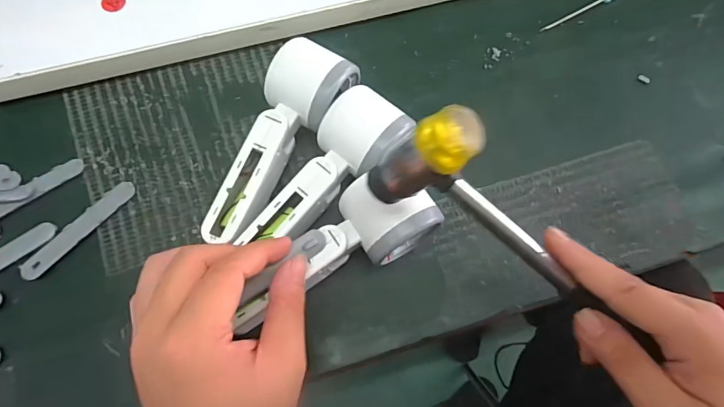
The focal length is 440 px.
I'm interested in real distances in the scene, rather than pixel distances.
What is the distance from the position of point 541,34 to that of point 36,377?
48.2 centimetres

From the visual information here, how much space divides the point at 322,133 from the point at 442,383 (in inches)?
33.79

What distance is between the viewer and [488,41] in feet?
1.300

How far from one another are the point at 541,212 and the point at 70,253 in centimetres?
35.9

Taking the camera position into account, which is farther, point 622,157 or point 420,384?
point 420,384

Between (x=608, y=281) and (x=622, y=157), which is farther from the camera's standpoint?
(x=622, y=157)

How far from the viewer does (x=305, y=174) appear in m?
0.308

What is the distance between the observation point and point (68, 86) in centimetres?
35.6

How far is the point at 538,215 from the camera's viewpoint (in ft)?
1.145

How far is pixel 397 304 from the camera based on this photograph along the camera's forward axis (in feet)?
1.077

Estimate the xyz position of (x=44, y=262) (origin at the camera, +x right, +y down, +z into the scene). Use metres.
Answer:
(-0.233, 0.043, 0.327)

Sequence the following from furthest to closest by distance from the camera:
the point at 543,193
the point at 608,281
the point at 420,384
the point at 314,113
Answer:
the point at 420,384
the point at 543,193
the point at 314,113
the point at 608,281

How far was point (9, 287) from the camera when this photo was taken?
322 mm

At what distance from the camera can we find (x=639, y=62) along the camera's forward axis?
39.8 cm

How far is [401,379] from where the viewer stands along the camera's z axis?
105.1cm

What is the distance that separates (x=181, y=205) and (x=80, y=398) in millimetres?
152

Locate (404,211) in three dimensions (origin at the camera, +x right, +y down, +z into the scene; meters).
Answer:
(0.028, 0.005, 0.289)

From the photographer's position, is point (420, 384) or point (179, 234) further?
point (420, 384)

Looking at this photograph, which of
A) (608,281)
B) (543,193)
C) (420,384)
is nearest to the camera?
(608,281)

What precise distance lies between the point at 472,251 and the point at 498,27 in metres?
0.207

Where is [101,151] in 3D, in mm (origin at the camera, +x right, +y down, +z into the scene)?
(-209, -42, 356)

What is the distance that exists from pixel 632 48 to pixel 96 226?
477 millimetres

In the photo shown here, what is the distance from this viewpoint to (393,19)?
39.6 centimetres
